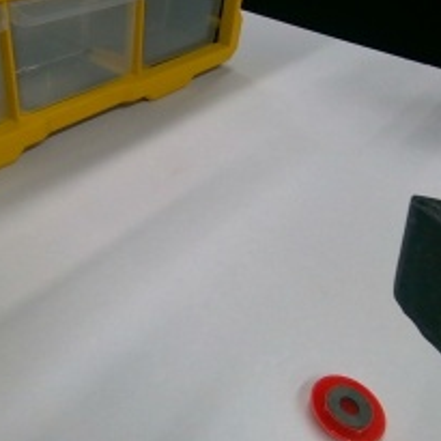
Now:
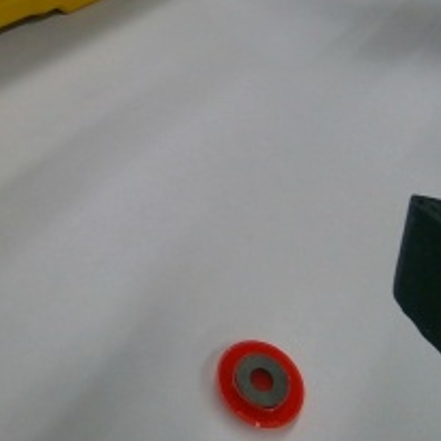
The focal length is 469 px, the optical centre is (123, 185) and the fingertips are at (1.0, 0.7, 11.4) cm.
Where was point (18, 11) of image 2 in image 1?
[114, 99]
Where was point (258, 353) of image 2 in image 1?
[343, 384]
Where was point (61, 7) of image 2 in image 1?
[147, 96]
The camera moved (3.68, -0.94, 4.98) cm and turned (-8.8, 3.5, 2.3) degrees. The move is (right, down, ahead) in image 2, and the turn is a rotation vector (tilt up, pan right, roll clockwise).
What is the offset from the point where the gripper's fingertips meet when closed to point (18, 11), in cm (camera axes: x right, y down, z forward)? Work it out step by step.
Match in image 1: (114, 99)
Lens distortion: small
Corrected for the turn = (114, 99) rotated by (8.8, -3.5, -2.3) degrees = (79, 22)
Parallax in x = 79 - 18 = 61 px
Pixels from centre = 79 - 123 = -44 px
Depth = (focal length * move right - pixels from centre * move ahead) / parallax = (469 * 3.68 - (-44) * 4.98) / 61 = (1725.92 - (-219.12)) / 61 = 1945.04 / 61 = 31.9 cm
Right of the camera = (x - centre x) * depth / focal length = (18 - 123) * 31.9 / 469 = -7.1 cm
Down from the camera = (y - centre y) * depth / focal length = (11 - 185) * 31.9 / 469 = -11.8 cm
Offset = (right, down, depth) - fingertips = (-7.1, -11.8, 31.9) - (1.0, 0.7, 11.4) = (-8.1, -12.5, 20.5) cm
If I closed now, would that point be between the fingertips? no
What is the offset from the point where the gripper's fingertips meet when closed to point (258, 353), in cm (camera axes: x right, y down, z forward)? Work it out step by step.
Match in image 1: (343, 384)
Lens distortion: small
Corrected for the turn = (343, 384) rotated by (8.8, -3.5, -2.3) degrees = (305, 292)
Parallax in y = 292 - 353 = -61 px
Pixels from centre = 292 - 185 = 107 px
Depth = (focal length * move down - pixels from centre * move ahead) / parallax = (469 * (-0.94) - 107 * 4.98) / (-61) = (-440.86 - 532.86) / (-61) = -973.72 / (-61) = 16.0 cm
Right of the camera = (x - centre x) * depth / focal length = (258 - 123) * 16.0 / 469 = 4.6 cm
Down from the camera = (y - centre y) * depth / focal length = (353 - 185) * 16.0 / 469 = 5.7 cm
Offset = (right, down, depth) - fingertips = (4.6, 5.7, 16.0) - (1.0, 0.7, 11.4) = (3.6, 5.0, 4.6) cm
If I closed now, would that point be between the fingertips? no
